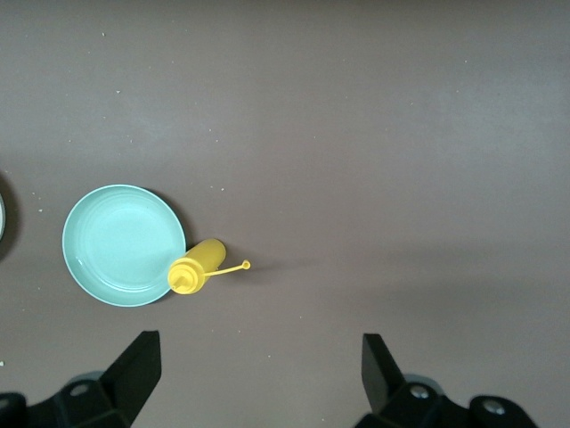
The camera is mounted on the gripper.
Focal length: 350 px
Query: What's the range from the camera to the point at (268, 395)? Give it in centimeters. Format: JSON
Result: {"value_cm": 59.8}
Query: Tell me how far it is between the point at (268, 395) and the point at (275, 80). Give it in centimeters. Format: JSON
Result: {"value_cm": 52.7}
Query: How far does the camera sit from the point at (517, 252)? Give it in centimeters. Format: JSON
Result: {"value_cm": 56.0}
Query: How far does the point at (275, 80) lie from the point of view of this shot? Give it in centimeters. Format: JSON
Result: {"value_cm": 53.3}
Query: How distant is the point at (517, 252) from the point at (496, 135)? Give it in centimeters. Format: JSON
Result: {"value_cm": 19.3}
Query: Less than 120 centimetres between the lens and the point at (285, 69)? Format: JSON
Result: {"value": true}
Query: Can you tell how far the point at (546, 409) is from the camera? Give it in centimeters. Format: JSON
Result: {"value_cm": 59.2}
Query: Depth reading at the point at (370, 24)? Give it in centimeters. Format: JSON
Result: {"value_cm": 52.1}
